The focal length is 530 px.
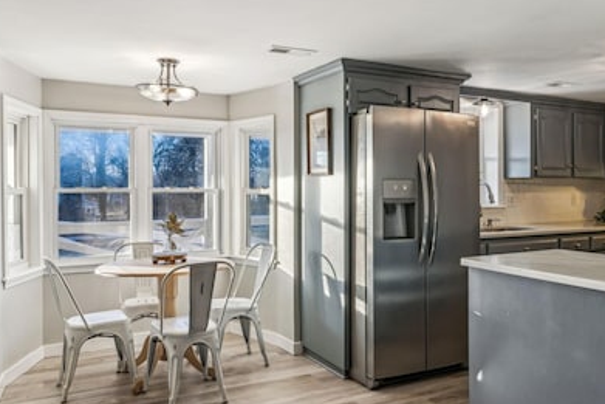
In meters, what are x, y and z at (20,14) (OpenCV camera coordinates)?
(-1.44, -0.96, 2.69)

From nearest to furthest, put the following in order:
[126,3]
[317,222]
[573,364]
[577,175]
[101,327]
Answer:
[573,364] < [126,3] < [101,327] < [317,222] < [577,175]

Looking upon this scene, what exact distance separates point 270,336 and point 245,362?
58 centimetres

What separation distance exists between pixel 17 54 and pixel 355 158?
92.5 inches

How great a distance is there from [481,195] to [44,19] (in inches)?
159

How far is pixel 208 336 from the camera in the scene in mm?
3354

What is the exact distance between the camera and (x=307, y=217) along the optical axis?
4.20 m

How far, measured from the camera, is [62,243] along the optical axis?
4392 mm

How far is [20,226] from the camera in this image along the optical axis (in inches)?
161

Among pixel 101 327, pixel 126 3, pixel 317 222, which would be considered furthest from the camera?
pixel 317 222

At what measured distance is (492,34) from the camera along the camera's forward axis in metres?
3.07

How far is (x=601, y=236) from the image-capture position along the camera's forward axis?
486 cm

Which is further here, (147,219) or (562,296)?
(147,219)

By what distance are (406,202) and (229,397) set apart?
176 centimetres

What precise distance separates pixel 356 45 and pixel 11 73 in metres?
2.39

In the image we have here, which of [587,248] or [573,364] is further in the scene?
[587,248]

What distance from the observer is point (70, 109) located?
4.31 meters

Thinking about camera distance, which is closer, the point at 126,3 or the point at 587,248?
the point at 126,3

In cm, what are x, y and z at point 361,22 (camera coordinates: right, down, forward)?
(31, -96, 283)

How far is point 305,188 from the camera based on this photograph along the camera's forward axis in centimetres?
422

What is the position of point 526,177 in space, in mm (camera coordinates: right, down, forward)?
(2138, -237, 5072)

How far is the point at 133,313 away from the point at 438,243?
232 centimetres

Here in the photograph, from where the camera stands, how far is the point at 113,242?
4.58 meters
